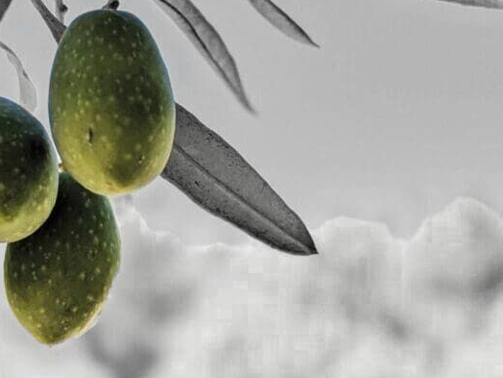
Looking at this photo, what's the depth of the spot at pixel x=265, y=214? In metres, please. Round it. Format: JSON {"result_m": 0.20}
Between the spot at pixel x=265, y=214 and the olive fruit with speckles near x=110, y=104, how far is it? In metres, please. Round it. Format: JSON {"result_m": 0.03}
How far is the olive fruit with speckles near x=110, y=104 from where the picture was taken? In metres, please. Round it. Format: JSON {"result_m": 0.17}
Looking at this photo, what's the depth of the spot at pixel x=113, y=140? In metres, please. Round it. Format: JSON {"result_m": 0.17}
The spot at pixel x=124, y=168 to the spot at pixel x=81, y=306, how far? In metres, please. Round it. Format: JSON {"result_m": 0.02}
